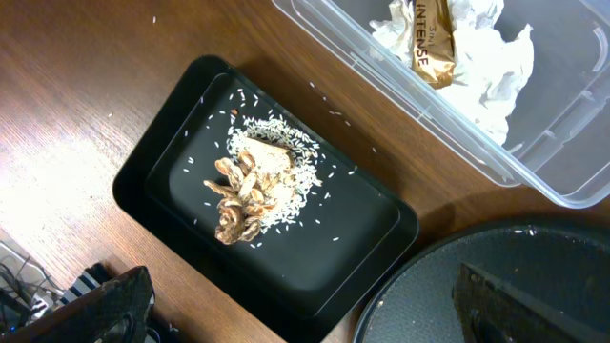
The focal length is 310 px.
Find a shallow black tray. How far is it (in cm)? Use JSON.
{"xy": [299, 279], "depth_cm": 34.6}
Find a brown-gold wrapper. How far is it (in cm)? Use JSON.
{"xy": [433, 37], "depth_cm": 27.4}
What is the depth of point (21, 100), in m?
0.362
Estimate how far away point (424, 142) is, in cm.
31.7
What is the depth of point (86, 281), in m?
0.360
